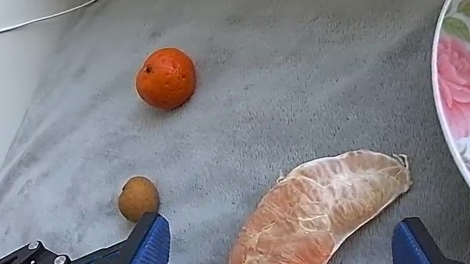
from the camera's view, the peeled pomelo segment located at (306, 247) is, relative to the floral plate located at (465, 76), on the left.
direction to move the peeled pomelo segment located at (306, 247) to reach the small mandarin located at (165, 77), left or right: left
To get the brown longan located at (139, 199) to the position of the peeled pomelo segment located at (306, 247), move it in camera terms 9.3 centimeters right, 0.6 centimeters down and 6.2 centimeters back.
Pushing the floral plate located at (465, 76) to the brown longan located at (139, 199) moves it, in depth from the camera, farther
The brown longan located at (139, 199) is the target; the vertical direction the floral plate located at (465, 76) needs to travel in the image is down.
